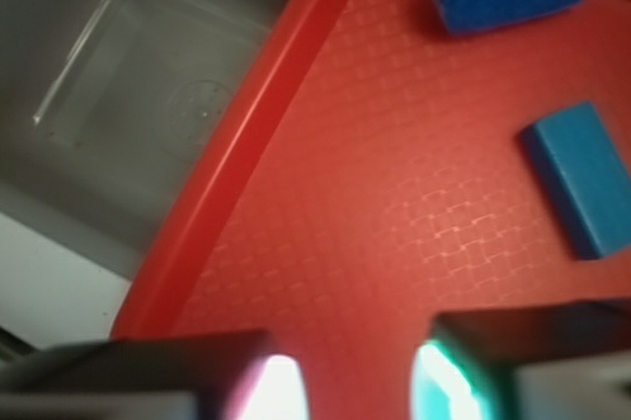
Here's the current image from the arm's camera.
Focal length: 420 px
Q1. Tell me how wide the blue block @ (x=579, y=166) is. Answer in a sentence.
A1. The true width of the blue block @ (x=579, y=166) is 3.2 centimeters.

Q2. What's the biggest dimension of the blue block @ (x=579, y=166)? Answer in a sentence.
A2. Judging from the image, the blue block @ (x=579, y=166) is about 6.1 centimeters long.

